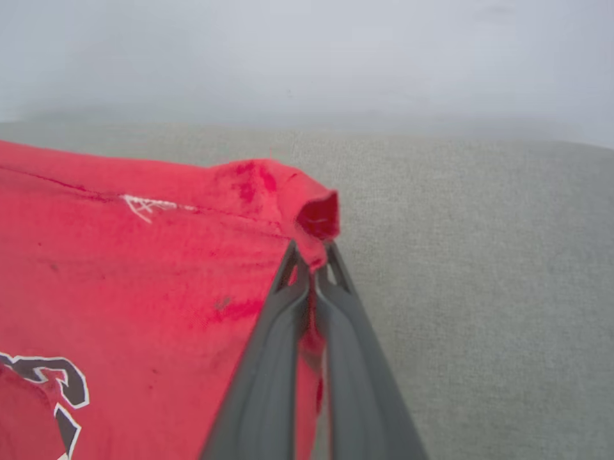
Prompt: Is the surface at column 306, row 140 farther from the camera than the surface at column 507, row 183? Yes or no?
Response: yes

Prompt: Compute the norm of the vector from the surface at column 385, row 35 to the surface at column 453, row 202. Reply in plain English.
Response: Straight-line distance, the surface at column 385, row 35 to the surface at column 453, row 202: 247 mm.

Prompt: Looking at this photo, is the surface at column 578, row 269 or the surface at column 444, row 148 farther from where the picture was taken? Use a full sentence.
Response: When the surface at column 578, row 269 and the surface at column 444, row 148 are compared by camera distance, the farther is the surface at column 444, row 148.

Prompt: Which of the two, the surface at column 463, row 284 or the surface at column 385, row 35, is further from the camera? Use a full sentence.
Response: Comparing how far the surface at column 463, row 284 and the surface at column 385, row 35 are from the camera, the farther is the surface at column 385, row 35.

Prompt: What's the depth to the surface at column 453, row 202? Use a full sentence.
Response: From the viewpoint of this photo, the surface at column 453, row 202 is 295 mm away.

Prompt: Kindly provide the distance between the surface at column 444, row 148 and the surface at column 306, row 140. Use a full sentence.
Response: The 3D distance between the surface at column 444, row 148 and the surface at column 306, row 140 comes to 154 mm.

